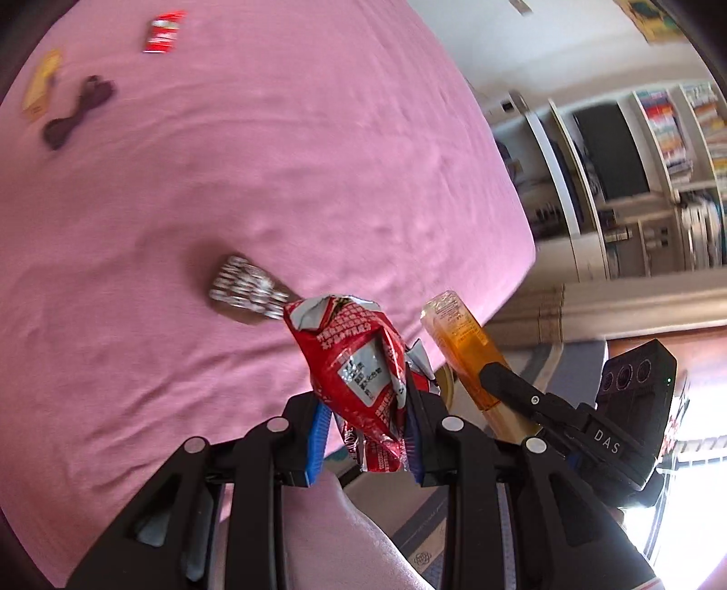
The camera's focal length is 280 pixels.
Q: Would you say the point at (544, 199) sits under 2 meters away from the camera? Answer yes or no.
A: yes
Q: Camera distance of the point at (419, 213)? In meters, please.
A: 0.413
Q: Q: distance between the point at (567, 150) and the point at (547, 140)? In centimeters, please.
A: 16.3
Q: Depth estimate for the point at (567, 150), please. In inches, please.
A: 38.4
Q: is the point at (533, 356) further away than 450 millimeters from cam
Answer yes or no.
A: yes
